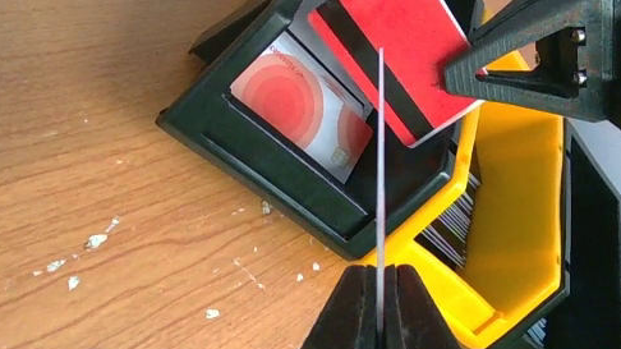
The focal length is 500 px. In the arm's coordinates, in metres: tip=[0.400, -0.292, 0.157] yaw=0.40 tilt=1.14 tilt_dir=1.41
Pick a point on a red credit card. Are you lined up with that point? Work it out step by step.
Red credit card: pixel (392, 10)
Spot straight below the gripper: (83, 319)
Gap right in the picture ≈ 0.068 m
Gap up in the picture ≈ 0.129 m
Picture right, in the arm's axes = (cos(yaw), sin(yaw)) = (cos(0.40), sin(0.40)) = (0.921, 0.389)
Picture up, in the arm's axes = (-sin(yaw), cos(yaw)) = (-0.389, 0.921)
Move = gap right * picture right + gap up * picture up = 0.068 * (0.921, 0.389) + 0.129 * (-0.389, 0.921) = (0.012, 0.145) m
Goal = tip + move = (0.400, -0.292) + (0.012, 0.145) = (0.412, -0.147) m
Distance to move = sqrt(0.012^2 + 0.145^2) = 0.145 m
Lined up (within 0.02 m)? 0.145 >= 0.02, so no
